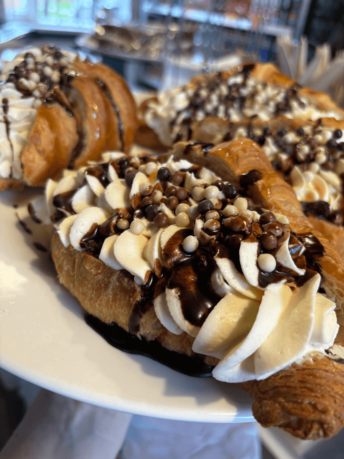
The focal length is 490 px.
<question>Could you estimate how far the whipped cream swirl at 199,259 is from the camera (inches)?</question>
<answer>Maybe 7.2 in.</answer>
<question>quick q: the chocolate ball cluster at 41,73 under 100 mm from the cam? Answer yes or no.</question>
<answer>No</answer>
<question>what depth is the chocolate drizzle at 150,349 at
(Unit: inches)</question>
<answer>Approximately 7.5 in.</answer>
